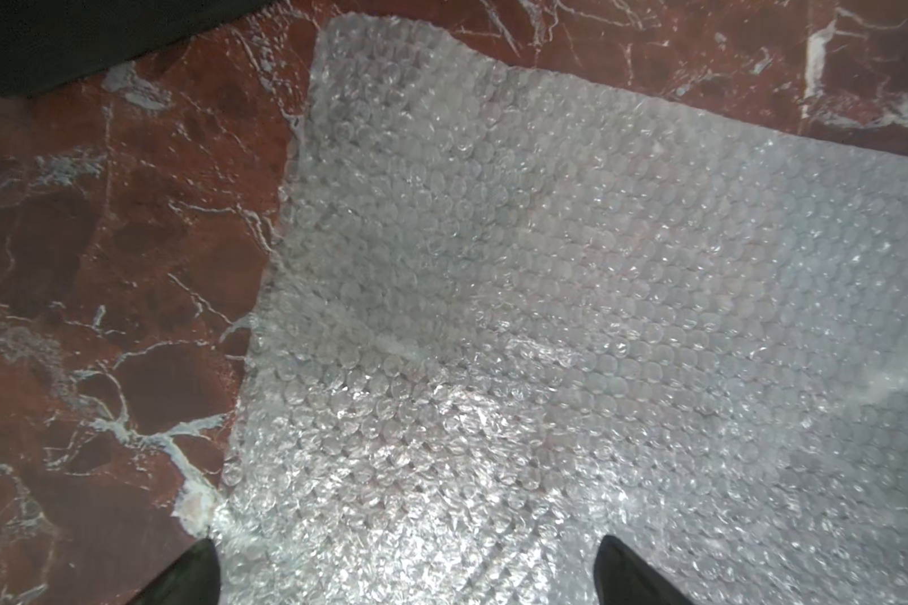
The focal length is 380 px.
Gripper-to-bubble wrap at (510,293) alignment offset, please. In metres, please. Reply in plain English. In the plane at right angles to the fingers, the tool must move to align with the bubble wrap at (510,293) by 0.051 m right and 0.023 m up.
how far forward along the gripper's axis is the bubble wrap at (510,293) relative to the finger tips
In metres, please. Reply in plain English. Counting only the direction the gripper points, the bubble wrap at (510,293) is ahead of the jaw tips by 0.111 m.
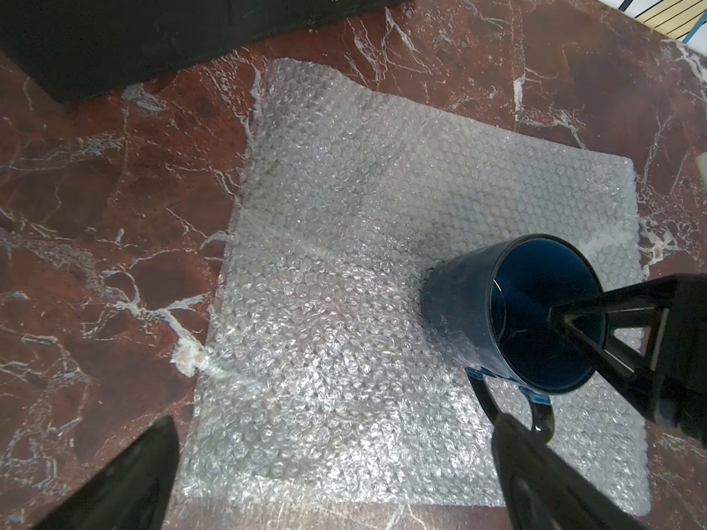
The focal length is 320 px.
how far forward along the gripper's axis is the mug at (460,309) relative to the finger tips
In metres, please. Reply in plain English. Counting only the direction the gripper points, the mug at (460,309) is ahead of the jaw tips by 0.113 m.
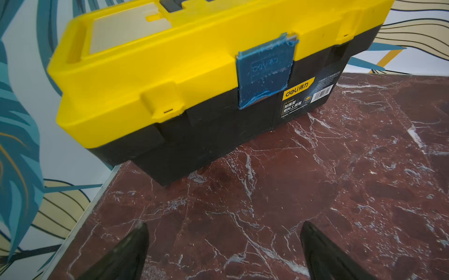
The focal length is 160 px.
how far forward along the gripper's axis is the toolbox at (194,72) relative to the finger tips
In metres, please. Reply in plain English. Counting only the direction the gripper points, the toolbox at (194,72) is ahead of the jaw tips by 0.076 m.
